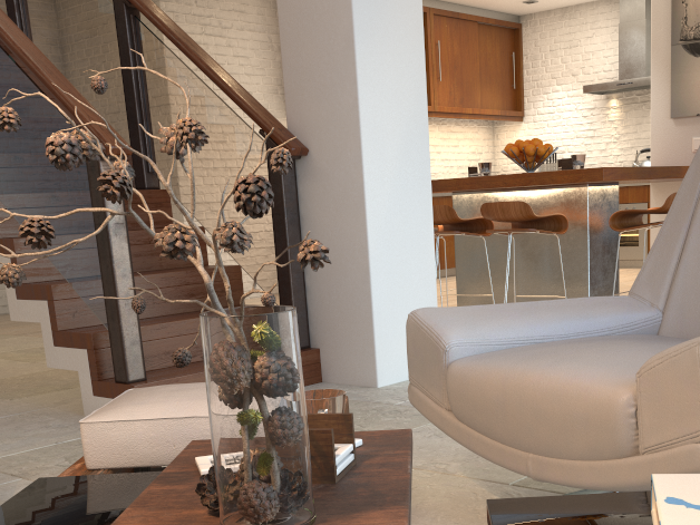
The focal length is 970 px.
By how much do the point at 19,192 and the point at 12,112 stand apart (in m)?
3.10

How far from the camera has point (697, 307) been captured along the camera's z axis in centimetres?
245

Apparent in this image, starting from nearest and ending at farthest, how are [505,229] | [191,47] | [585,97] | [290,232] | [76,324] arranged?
1. [76,324]
2. [290,232]
3. [191,47]
4. [505,229]
5. [585,97]

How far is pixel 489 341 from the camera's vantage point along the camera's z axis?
7.81 feet

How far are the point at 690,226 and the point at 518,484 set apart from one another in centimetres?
83

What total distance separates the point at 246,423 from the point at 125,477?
0.74m

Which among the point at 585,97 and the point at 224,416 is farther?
the point at 585,97

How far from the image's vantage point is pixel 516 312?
2505mm

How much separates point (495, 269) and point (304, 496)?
17.3ft

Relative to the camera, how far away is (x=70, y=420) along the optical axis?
4.00 m

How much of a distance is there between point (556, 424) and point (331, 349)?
101 inches

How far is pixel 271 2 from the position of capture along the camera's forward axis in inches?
380

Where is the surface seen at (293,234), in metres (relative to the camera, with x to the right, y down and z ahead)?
(-0.25, -0.12, 4.48)

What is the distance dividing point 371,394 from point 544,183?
6.62ft

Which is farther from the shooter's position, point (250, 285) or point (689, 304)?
point (250, 285)

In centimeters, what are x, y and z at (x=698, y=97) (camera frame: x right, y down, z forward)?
(262, -123, 748)

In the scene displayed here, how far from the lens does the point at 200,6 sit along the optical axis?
29.7ft

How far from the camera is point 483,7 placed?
11190 mm

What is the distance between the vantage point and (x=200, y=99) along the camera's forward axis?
15.9 feet

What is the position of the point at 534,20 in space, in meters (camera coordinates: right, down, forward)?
(2.11, -2.70, 11.65)

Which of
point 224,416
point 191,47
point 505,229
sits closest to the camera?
point 224,416

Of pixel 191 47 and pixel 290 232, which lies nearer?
pixel 290 232

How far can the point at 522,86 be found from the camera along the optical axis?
38.6 ft
